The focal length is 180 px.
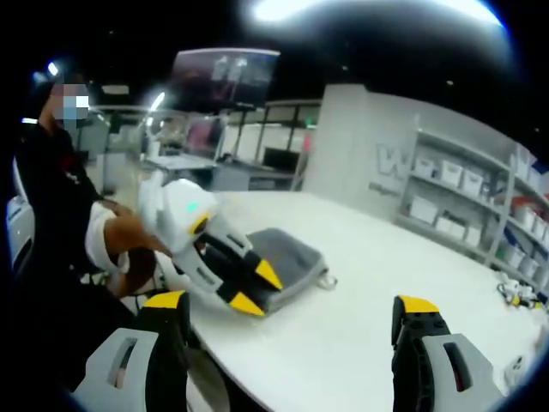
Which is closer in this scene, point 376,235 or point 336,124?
point 376,235

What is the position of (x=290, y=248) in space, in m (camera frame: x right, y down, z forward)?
(0.008, 0.071, 0.361)

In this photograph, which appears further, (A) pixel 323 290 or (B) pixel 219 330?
(A) pixel 323 290

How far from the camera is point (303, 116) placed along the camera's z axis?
145.58 inches

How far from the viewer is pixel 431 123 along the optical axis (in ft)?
6.292

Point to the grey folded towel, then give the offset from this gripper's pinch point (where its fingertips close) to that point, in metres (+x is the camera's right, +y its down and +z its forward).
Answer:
(287, 257), offset (-0.008, 0.028, 0.205)

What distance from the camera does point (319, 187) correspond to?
3172 millimetres

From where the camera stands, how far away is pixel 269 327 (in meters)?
0.215

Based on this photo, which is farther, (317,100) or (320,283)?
(317,100)

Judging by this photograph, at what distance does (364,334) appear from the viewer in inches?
8.68

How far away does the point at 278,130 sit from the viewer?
4.128 metres

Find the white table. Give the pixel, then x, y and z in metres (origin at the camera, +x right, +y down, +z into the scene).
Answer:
(369,343), at (0.125, 0.197, 0.201)

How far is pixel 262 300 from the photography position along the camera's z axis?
221mm

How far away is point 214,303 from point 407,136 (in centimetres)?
313.9

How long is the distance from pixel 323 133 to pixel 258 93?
2532 millimetres

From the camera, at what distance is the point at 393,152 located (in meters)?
2.406

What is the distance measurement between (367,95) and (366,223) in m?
2.753

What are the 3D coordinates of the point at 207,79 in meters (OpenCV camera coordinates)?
(-0.403, -0.681, 0.676)

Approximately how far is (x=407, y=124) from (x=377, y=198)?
4.517ft
